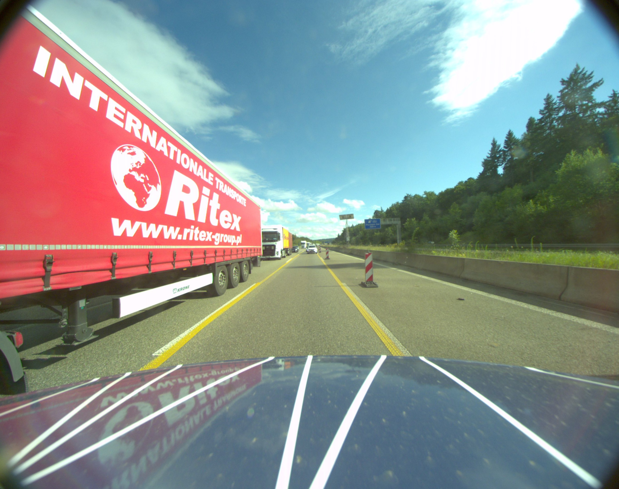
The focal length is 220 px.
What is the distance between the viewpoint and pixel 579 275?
5061 mm

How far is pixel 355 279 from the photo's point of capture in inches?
391

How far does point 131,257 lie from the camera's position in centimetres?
339

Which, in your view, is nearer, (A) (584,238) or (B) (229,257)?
(B) (229,257)

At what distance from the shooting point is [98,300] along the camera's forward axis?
3406mm

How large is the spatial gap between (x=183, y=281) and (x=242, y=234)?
355 cm

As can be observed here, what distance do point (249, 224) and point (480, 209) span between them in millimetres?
45578

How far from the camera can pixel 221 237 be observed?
6817 millimetres

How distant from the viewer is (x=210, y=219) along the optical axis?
6.11 meters

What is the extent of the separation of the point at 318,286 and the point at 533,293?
20.9 ft

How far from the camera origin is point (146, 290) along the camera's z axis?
446 cm

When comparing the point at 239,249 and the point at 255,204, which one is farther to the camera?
the point at 255,204

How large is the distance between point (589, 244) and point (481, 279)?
70.5 feet

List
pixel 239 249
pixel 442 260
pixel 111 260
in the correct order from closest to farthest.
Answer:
1. pixel 111 260
2. pixel 239 249
3. pixel 442 260

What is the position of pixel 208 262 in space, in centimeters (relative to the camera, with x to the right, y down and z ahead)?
(-277, 42, 589)

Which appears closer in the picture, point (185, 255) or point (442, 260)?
point (185, 255)

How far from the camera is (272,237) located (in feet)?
83.3

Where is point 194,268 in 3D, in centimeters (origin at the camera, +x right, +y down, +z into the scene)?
(-280, 53, 525)

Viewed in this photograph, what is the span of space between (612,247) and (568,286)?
21.9 m

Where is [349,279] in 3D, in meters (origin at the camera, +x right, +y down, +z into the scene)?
(1.79, 1.51, 10.01)

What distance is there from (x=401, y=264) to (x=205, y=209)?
12.7 m

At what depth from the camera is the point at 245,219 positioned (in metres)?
9.43

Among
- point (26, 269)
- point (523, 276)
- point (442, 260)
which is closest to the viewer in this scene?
point (26, 269)
